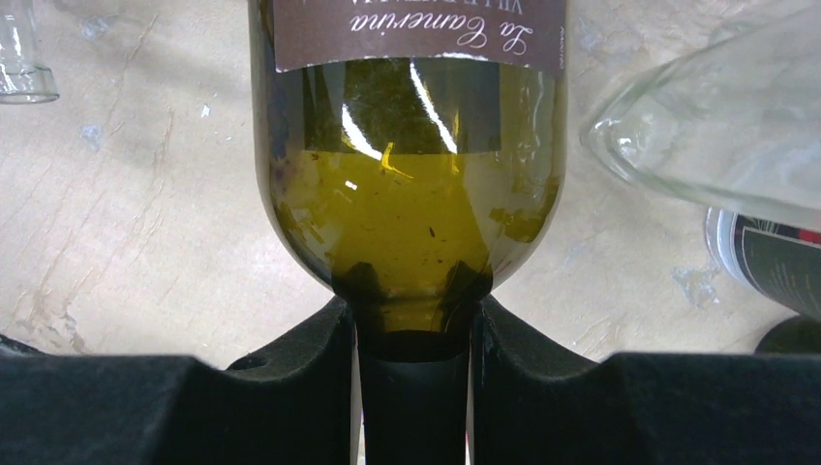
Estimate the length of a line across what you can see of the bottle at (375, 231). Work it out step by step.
Actual span ≈ 5.8 cm
Edge pixels: (278, 233), (545, 229)
Apparent span = √((545 - 278)² + (233 - 229)²) = 267 px
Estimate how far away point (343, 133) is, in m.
0.074
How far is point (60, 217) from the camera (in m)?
0.301
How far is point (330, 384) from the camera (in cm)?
8.1
